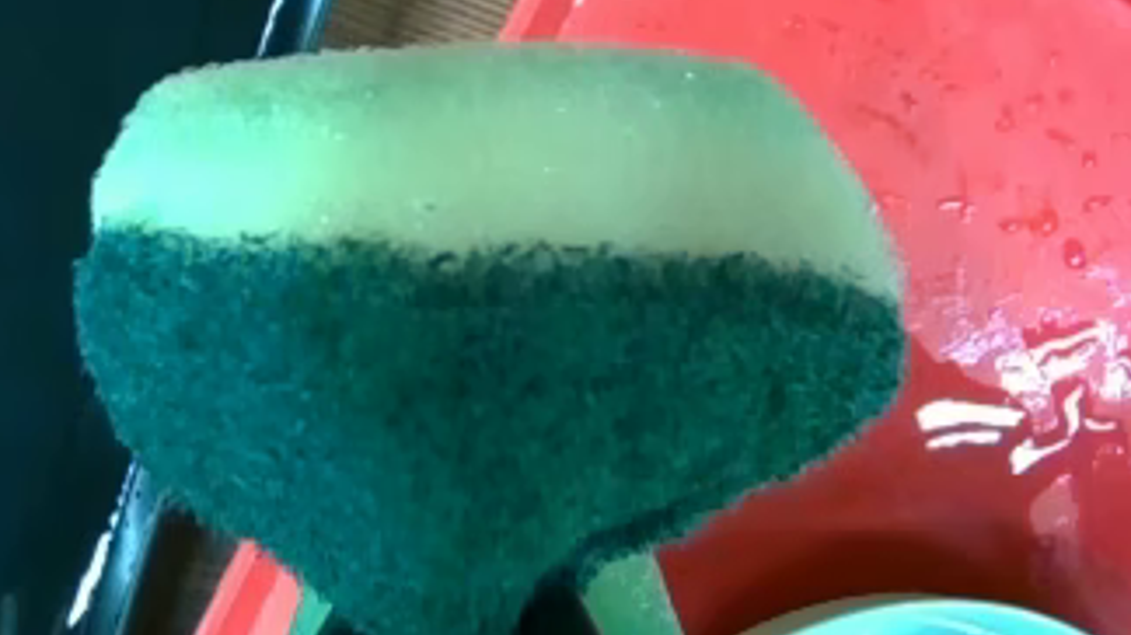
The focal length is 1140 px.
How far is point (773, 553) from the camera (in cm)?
26.8
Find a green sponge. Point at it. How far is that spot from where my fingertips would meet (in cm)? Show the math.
Where the fingertips would meet: at (456, 613), depth ≈ 9.5 cm
Green sponge: at (490, 277), depth ≈ 6.8 cm
Ahead = object depth − fingertip depth = 6.8 − 9.5 = -2.7 cm
Right of the fingertips ≈ 0.2 cm
Down from the fingertips ≈ -3.0 cm
Straight-line distance = √(ahead² + right² + down²) = √((-2.7)² + 0.2² + (-3.0)²) = 4.0 cm
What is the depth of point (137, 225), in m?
0.07
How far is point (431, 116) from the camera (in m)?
0.07
